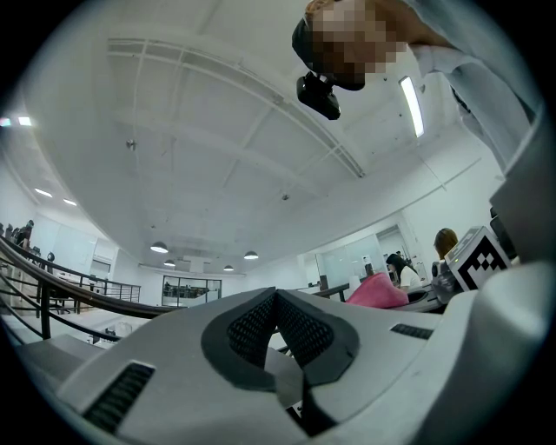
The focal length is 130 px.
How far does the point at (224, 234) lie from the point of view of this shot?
5.05 meters
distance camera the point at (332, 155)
2.61 meters
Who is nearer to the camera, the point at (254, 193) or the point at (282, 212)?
The point at (254, 193)
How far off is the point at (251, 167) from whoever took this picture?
2.75 meters
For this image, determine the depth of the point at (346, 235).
3.21 meters
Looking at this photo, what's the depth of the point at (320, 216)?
3.80 meters
